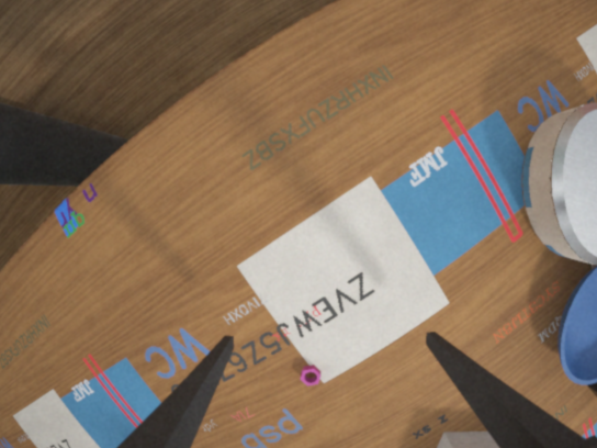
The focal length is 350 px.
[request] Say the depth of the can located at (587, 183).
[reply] 12.6 centimetres from the camera.
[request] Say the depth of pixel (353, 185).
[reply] 16.6 centimetres from the camera.
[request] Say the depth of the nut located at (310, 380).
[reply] 17.2 centimetres from the camera.
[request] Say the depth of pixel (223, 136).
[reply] 16.7 centimetres from the camera.
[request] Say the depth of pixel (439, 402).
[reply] 17.3 centimetres from the camera.
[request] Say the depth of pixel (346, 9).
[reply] 15.9 centimetres from the camera.
